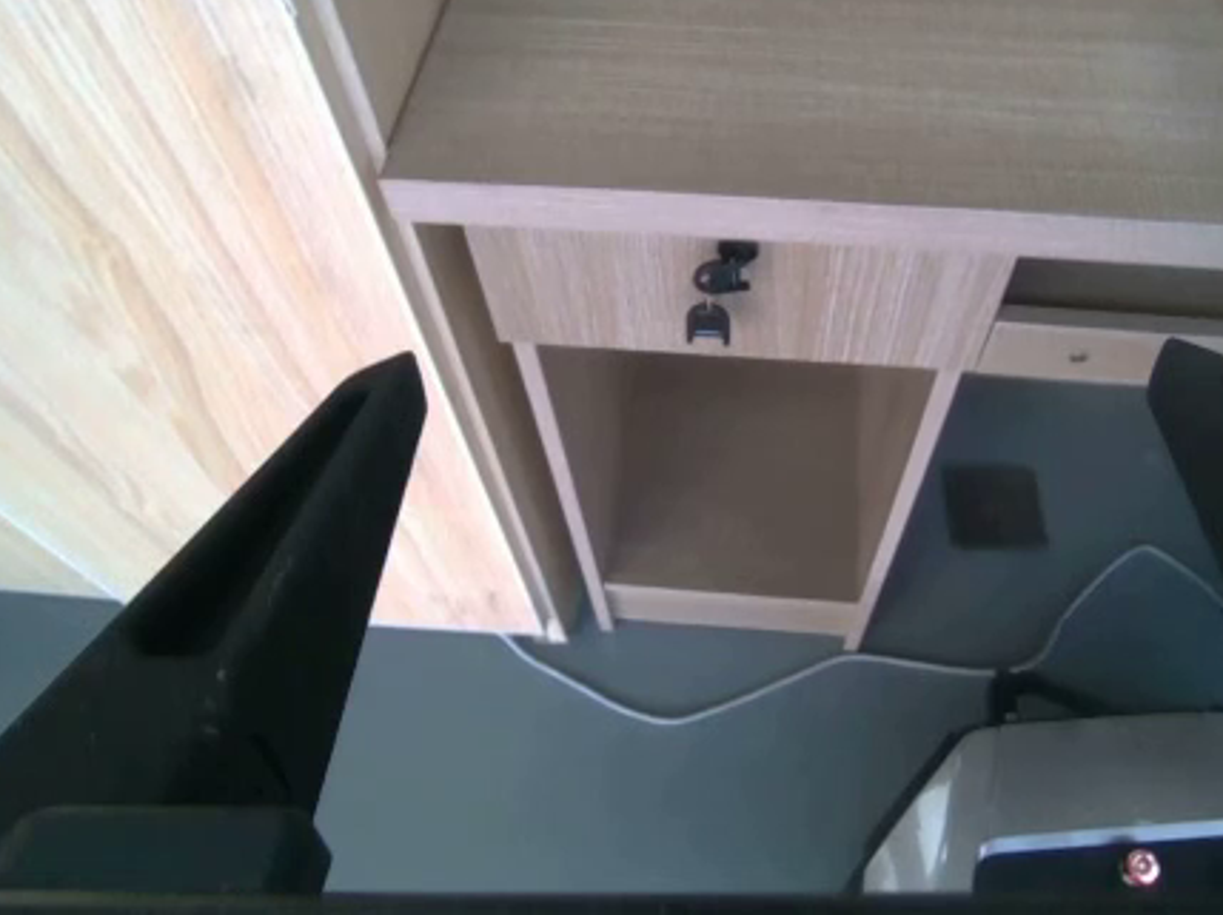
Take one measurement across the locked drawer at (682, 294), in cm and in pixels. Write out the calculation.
Actual size ≈ 27.8 cm
Opposite edges: (482, 283), (992, 313)
Apparent size = √((992 - 482)² + (313 - 283)²) = 511 px
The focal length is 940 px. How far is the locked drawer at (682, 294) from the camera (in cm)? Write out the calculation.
Distance = focal length × actual size / apparent size = 940 × 27.8 / 511 = 51.1 cm
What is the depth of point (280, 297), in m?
0.53
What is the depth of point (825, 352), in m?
0.55
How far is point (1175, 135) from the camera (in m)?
0.45
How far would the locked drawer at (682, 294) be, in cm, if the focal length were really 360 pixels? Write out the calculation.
Distance = focal length × actual size / apparent size = 360 × 27.8 / 511 = 19.6 cm
